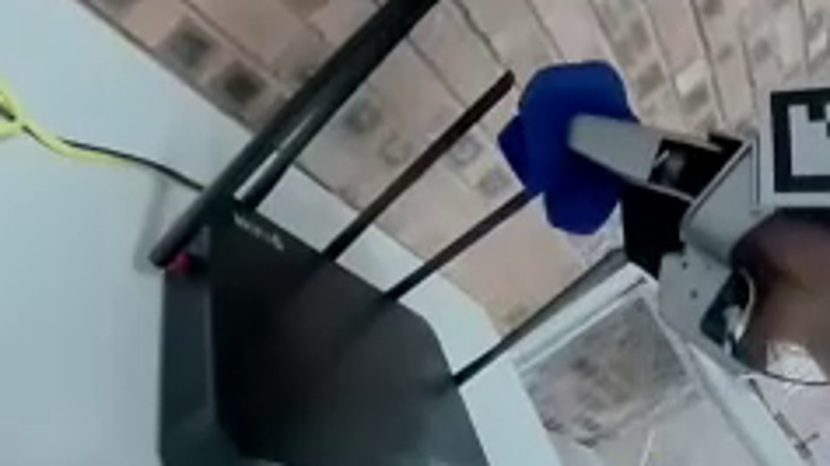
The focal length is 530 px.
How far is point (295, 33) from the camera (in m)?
0.492
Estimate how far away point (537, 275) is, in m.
0.867
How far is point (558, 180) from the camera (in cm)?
33.3
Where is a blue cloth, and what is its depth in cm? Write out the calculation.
Location: (576, 187)
Edge pixels: (550, 222), (576, 63)
Size in pixels = √((576 − 550)² + (222 − 63)²) = 161 px
Actual size ≈ 10.9 cm
Depth = focal length × actual size / size in pixels = 530 × 10.9 / 161 = 35.9 cm
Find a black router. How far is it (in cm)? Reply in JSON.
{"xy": [302, 380], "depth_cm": 26.8}
